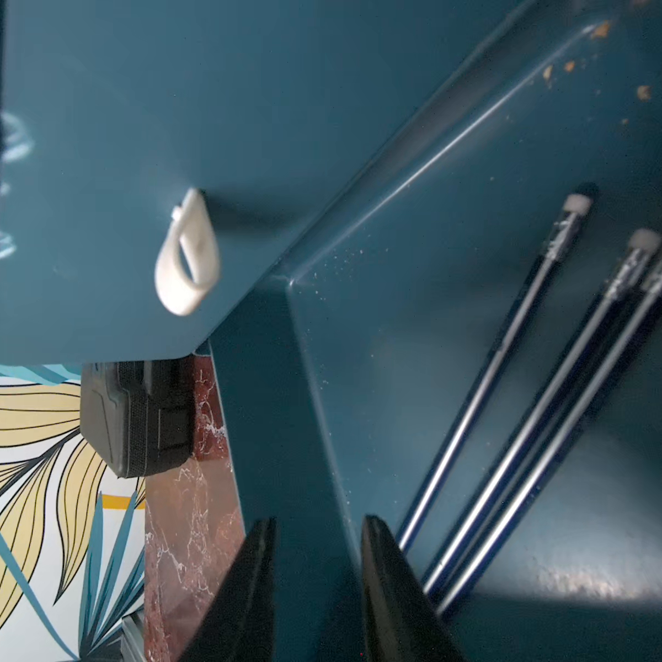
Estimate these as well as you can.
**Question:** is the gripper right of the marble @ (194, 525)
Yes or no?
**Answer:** yes

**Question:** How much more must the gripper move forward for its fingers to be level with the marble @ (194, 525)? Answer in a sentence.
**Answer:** To be level with the marble @ (194, 525), the gripper must still advance 6.7 inches.

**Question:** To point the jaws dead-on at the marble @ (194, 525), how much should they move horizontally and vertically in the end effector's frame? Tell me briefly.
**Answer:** Shift 4.5 inches to the left and 8.8 inches down.

